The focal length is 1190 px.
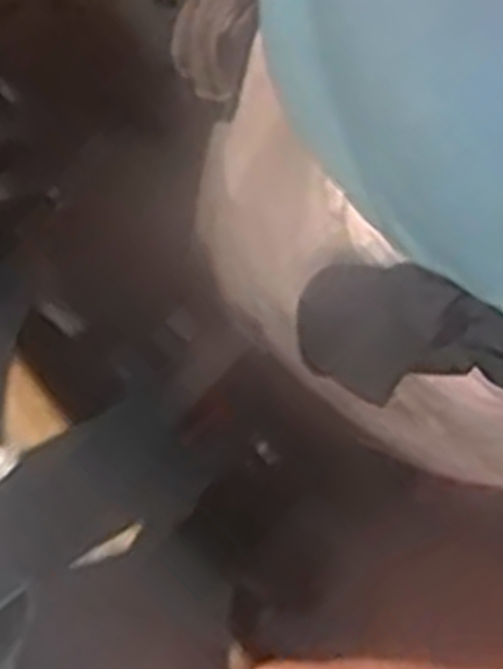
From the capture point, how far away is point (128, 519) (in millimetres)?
382

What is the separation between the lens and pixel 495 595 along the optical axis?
126.5 cm

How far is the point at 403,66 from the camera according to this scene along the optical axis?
13.91 inches

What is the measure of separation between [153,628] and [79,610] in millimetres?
24

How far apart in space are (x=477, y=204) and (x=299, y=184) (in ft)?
0.497

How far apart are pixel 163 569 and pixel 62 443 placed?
1.99 inches

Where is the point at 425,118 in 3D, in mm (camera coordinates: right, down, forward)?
(53, -66, 360)

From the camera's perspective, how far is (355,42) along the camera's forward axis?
37.0cm

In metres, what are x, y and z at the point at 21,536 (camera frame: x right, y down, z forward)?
(-0.070, 0.061, 0.369)

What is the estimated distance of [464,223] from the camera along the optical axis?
1.247ft

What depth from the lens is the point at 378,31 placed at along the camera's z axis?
1.163 ft

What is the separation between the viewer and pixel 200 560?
0.387 m

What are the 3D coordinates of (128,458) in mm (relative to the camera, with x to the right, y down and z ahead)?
(-40, 40, 392)

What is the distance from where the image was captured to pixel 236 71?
50.9 centimetres

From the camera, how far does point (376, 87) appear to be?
37.4cm
